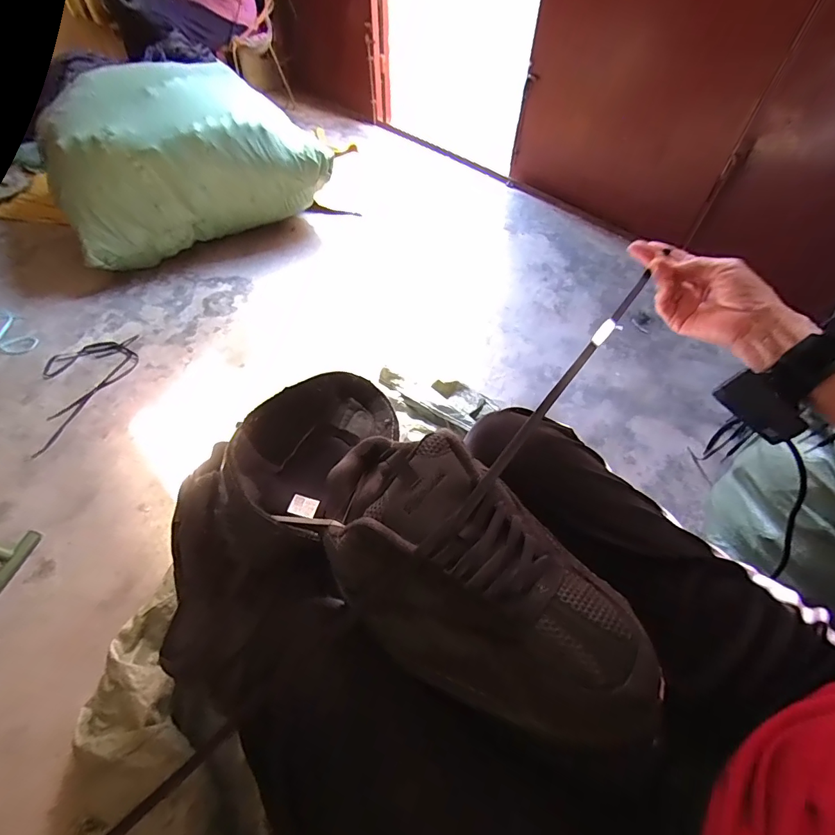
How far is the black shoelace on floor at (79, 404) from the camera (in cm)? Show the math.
Edge pixels: (31, 457), (138, 356)
True size: about 35.0 cm
Size in pixels = sqrt((138 - 31)^2 + (457 - 356)^2) = 147 px
Focal length: about 430 px
Distance from the camera = focal length * true size / size in pixels = 430 * 35.0 / 147 = 102.4 cm
